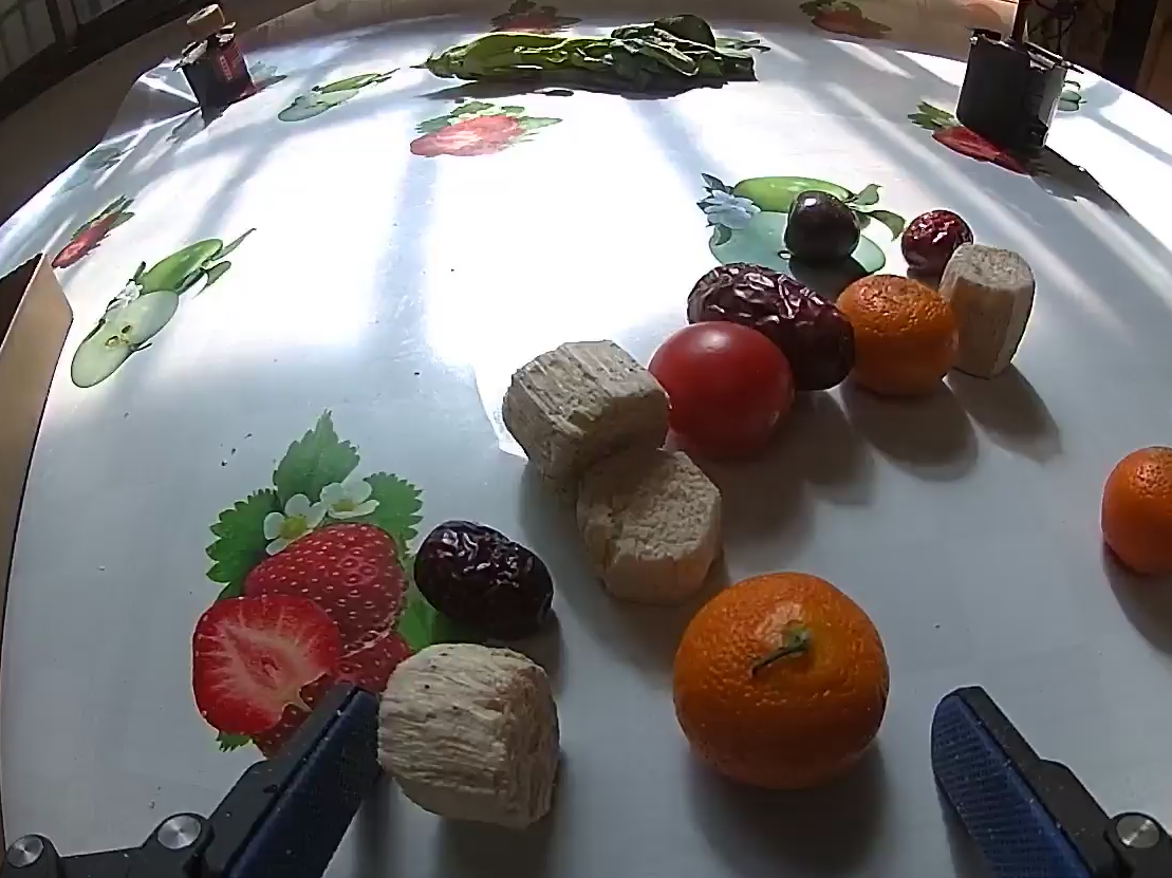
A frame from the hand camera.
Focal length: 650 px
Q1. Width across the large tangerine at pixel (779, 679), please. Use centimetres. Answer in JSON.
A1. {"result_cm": 3}

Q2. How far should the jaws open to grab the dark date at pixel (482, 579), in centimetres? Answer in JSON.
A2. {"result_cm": 3}

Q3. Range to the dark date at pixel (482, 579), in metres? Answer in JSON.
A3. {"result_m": 0.11}

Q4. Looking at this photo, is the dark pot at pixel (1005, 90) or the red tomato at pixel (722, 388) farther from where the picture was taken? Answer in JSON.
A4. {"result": "dark pot"}

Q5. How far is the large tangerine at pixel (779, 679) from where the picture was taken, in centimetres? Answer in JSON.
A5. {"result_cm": 9}

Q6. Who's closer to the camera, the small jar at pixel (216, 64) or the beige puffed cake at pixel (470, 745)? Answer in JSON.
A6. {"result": "beige puffed cake"}

